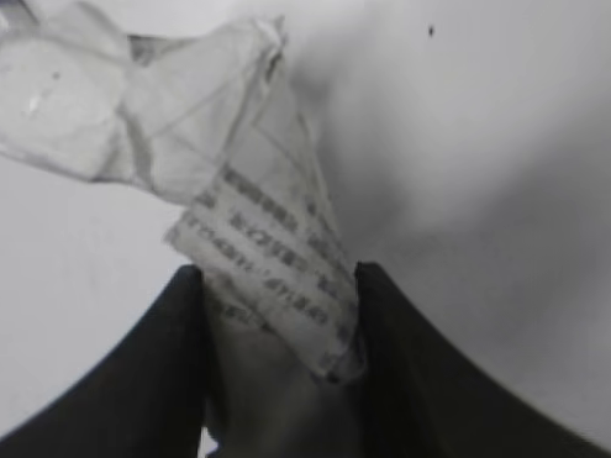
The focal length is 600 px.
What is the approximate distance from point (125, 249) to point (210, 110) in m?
0.079

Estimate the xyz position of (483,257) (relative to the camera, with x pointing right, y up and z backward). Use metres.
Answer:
(0.041, -0.006, -0.141)

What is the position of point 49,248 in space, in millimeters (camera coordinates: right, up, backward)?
(-68, -5, -161)

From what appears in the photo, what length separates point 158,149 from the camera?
89 millimetres

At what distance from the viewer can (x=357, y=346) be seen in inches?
4.17

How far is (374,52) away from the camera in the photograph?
127 mm

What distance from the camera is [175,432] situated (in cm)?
8.7

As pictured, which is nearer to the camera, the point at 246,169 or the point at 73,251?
the point at 246,169

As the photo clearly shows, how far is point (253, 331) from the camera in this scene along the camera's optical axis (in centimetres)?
10.4

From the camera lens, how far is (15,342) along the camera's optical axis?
0.176m

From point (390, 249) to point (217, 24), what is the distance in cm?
6.5

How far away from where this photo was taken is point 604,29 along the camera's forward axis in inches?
4.64

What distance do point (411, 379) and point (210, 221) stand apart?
37 mm

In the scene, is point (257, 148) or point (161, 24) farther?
point (161, 24)

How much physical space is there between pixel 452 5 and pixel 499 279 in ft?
0.205

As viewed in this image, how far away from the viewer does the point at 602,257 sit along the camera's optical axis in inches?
5.38
